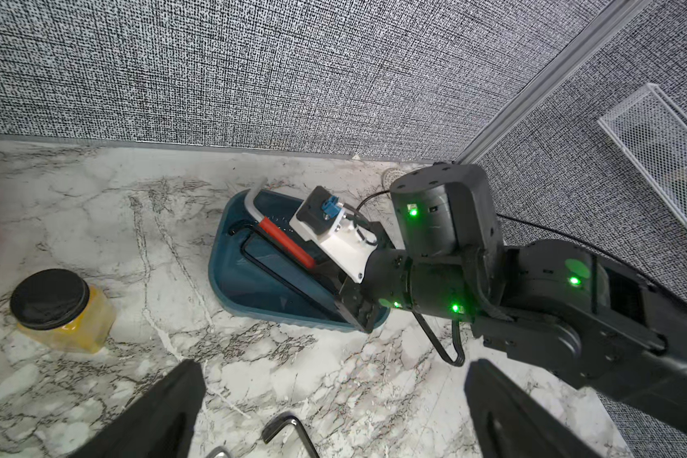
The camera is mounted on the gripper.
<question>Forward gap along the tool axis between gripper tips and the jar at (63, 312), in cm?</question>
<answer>9.5 centimetres.</answer>
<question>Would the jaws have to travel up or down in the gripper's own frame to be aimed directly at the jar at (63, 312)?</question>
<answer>Down.</answer>
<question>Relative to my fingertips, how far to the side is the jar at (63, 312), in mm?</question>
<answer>203 millimetres left.</answer>
